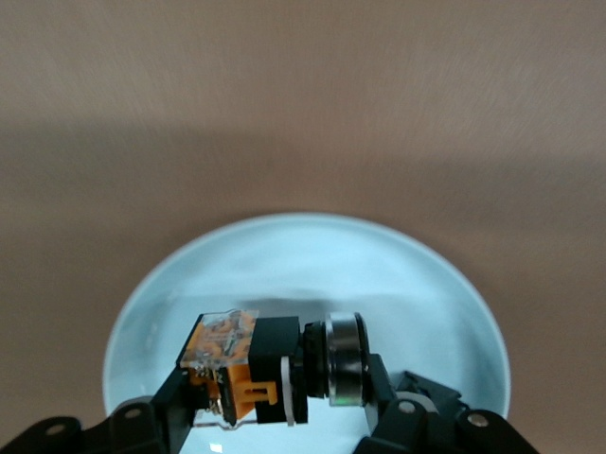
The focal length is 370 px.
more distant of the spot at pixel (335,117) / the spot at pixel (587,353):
the spot at pixel (587,353)
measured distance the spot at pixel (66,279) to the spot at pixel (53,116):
7.4 centimetres
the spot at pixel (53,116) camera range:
15.3 centimetres
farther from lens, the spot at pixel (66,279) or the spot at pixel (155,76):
the spot at pixel (66,279)
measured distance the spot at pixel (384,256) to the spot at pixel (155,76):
12.2 centimetres
